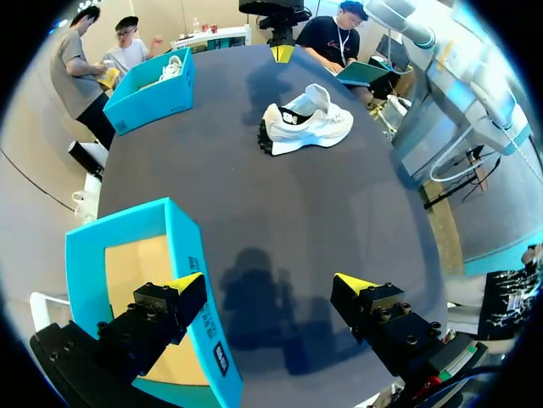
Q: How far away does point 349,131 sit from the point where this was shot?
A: 45.4 centimetres.
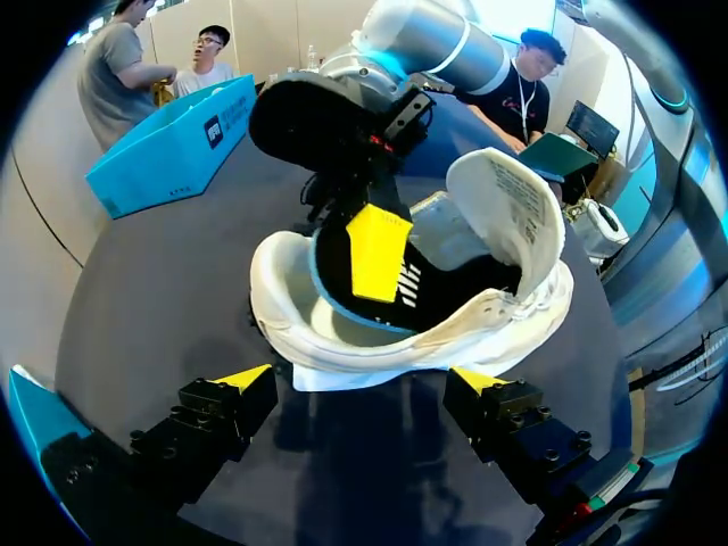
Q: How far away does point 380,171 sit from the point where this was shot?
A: 12.0 centimetres.
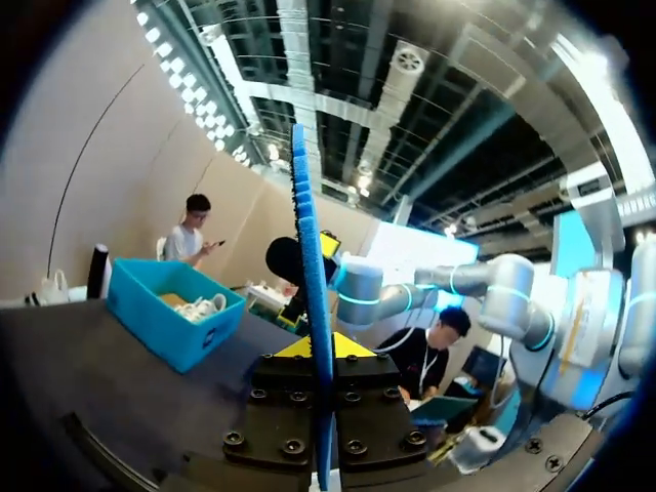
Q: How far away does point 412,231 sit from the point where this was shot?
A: 197.7 centimetres.
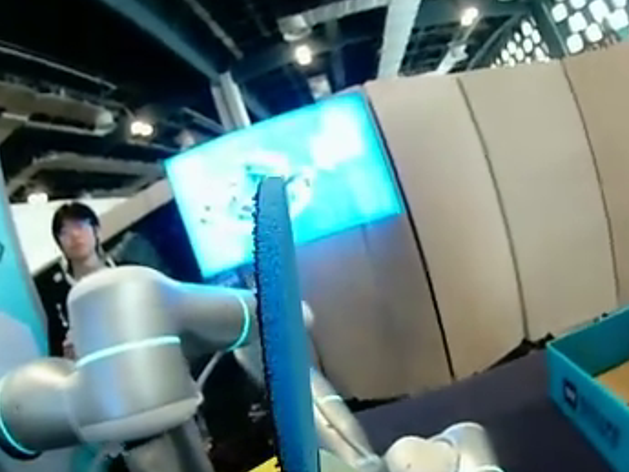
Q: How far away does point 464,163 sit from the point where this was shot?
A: 206.3 centimetres.
